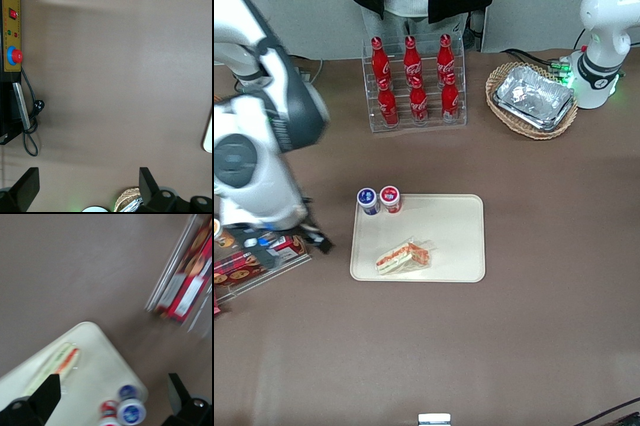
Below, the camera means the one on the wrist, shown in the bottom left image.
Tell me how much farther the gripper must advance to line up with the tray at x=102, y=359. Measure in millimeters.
Around 290 mm forward.
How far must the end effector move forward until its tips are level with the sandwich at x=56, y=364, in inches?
About 11 in, forward only.
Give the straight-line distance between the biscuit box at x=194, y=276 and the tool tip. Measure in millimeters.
Around 257 mm to the biscuit box at x=194, y=276.
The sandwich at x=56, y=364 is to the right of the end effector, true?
No.
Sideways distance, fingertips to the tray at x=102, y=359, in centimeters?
Estimate: 5 cm to the left.
